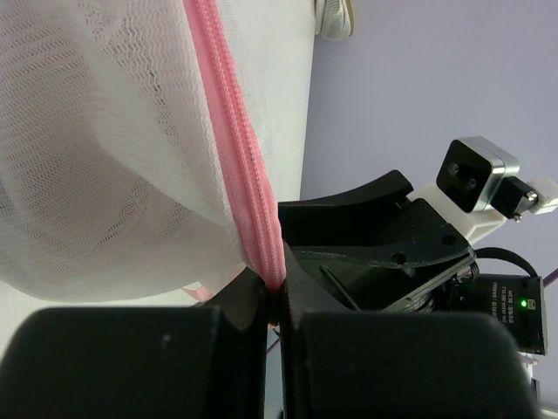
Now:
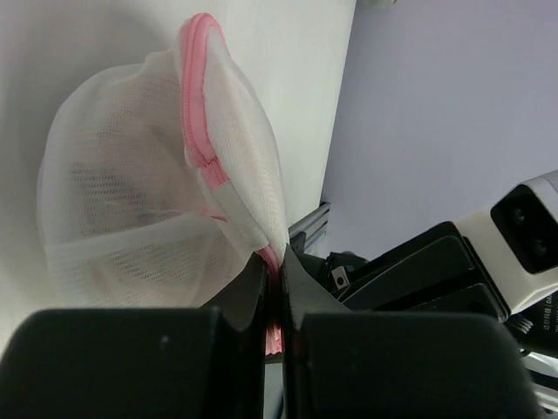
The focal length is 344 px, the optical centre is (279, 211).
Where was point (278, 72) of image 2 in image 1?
hidden
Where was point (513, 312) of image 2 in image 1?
hidden
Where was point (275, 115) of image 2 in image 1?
hidden
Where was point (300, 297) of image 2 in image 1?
on the gripper
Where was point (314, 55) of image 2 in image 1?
[273, 87]
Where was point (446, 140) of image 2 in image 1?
[415, 160]
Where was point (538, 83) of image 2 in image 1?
[493, 100]
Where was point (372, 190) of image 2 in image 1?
hidden
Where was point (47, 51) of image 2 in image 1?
out of view
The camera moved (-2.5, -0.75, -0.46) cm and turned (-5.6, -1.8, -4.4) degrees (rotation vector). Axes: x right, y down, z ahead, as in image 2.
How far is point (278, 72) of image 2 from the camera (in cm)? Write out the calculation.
Same point in image 1: hidden, so can't triangulate
Estimated depth ≈ 36.9 cm
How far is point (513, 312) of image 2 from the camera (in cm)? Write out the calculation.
Same point in image 1: hidden, so can't triangulate
Estimated depth ≈ 18.7 cm
